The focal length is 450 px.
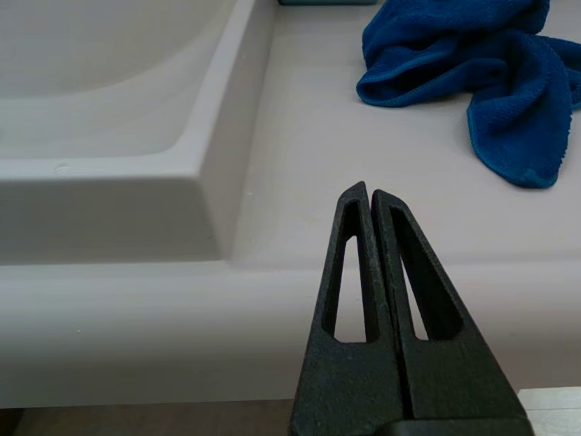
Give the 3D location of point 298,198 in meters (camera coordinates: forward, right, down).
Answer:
(0.273, 0.005, -0.012)

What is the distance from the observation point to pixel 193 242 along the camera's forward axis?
9.03 inches

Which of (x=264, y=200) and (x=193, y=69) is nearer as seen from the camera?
(x=264, y=200)

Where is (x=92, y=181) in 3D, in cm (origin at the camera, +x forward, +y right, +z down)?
(20.5, -8.5, -1.6)

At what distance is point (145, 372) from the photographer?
0.226 m

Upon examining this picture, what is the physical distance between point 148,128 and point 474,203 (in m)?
0.288

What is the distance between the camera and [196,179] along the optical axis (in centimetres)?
20.6

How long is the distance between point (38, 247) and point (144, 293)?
57 mm

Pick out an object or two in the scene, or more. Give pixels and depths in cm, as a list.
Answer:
- crumpled blue towel (486, 64): 32.6 cm

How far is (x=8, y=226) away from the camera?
0.224 m

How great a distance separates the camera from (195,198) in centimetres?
21.2

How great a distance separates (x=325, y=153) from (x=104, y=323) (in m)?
0.168

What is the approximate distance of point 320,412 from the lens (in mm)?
70

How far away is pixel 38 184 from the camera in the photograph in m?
0.207

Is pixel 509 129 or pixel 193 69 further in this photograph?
pixel 193 69

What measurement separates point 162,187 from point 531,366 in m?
0.199

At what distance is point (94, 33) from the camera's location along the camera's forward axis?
0.472 metres

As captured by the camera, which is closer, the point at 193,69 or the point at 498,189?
the point at 498,189
